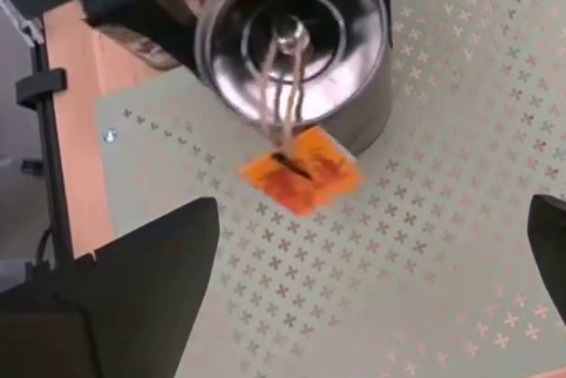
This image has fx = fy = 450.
lateral and vertical gripper move to the silver lidded tin seen at (297, 33) (m; positive means right and down)	[-0.024, -0.034]
the silver lidded tin seen at (297, 33) along-axis offset from the fingertips (m)	0.075
